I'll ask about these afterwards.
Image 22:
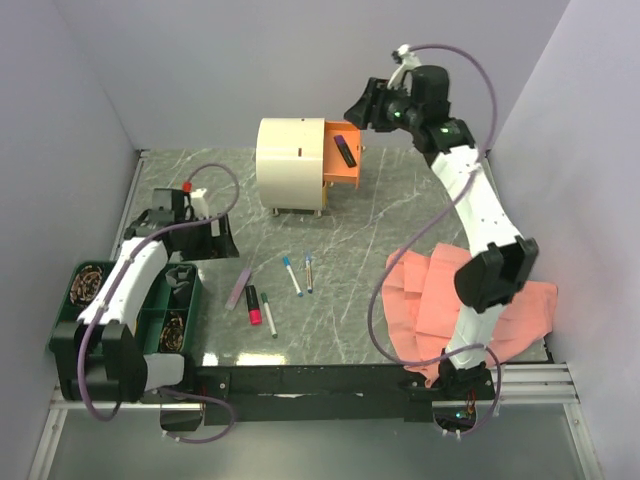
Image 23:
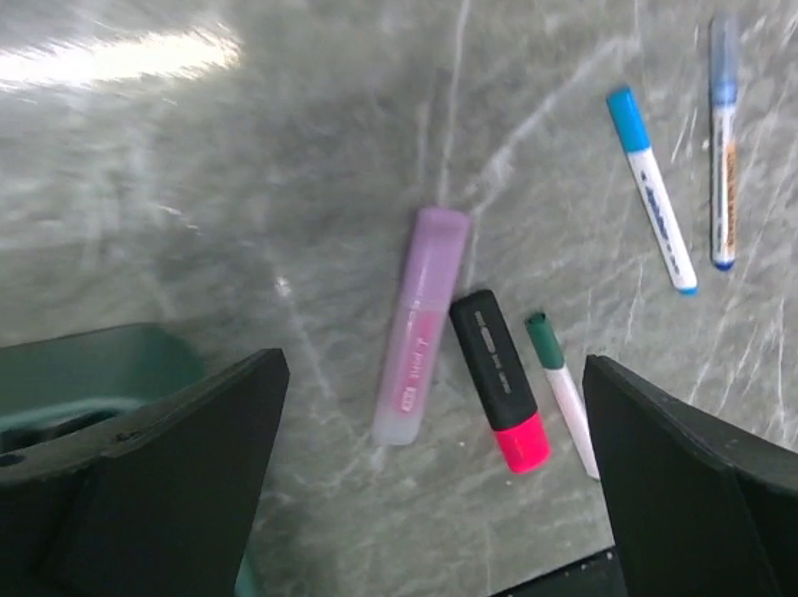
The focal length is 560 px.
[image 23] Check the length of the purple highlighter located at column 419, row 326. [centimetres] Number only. 12
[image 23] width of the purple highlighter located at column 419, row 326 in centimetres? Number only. 2
